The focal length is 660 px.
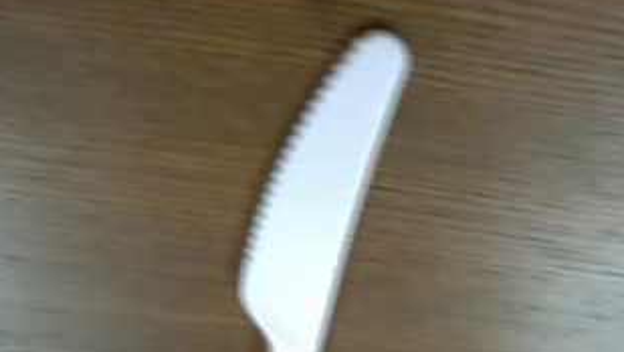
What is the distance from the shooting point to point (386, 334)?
0.173m

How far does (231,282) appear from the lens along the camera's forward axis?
16.3cm

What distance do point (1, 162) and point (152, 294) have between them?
1.91 inches

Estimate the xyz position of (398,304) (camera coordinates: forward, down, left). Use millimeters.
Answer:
(168, 33, -22)

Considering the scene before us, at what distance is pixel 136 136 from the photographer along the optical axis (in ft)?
0.468

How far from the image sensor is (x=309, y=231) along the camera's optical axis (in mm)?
154

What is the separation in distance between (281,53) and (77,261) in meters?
0.073

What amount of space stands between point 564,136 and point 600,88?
1.2 centimetres

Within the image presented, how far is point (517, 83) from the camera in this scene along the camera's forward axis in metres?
0.139

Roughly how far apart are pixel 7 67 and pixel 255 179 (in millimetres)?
57

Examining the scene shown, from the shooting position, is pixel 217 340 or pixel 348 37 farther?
pixel 217 340

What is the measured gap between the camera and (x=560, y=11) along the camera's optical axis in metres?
0.132

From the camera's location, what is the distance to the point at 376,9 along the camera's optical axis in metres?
0.131

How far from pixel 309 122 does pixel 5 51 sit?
6.4 centimetres

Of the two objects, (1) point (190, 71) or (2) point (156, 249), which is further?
(2) point (156, 249)

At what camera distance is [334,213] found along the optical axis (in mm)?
152

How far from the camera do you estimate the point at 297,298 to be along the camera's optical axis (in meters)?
0.163

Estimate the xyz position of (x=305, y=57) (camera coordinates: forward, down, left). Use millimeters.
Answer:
(135, -23, 1)

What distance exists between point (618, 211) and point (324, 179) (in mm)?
69

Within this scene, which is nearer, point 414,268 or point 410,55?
point 410,55

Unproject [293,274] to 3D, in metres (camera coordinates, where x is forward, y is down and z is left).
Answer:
(0.160, 0.024, 0.005)
